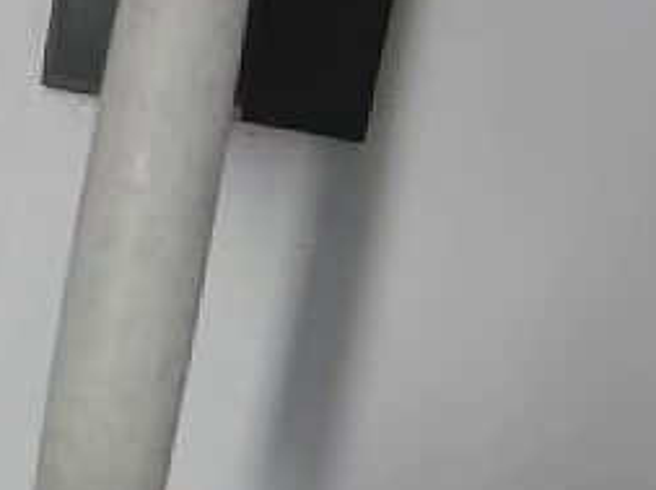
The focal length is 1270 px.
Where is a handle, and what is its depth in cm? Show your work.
Location: (182, 16)
Edge pixels: (82, 206), (210, 228)
Size in pixels = √((210 − 82)² + (228 − 206)²) = 130 px
True size ≈ 1.7 cm
Depth = focal length × true size / size in pixels = 1270 × 1.7 / 130 = 16.6 cm
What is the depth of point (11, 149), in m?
0.311
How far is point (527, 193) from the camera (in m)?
0.305
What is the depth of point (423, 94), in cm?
30.2
